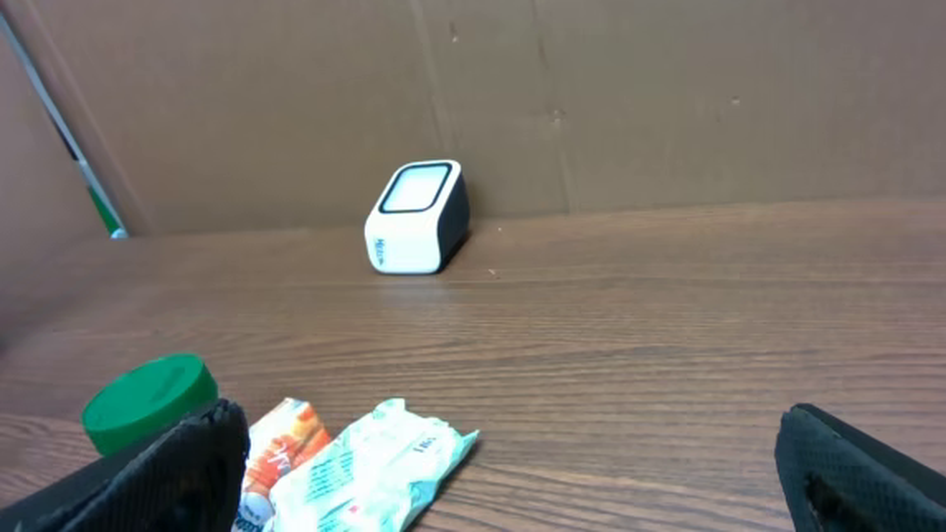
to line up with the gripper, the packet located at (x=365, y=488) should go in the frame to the right.
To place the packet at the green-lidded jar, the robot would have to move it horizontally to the left in the image.
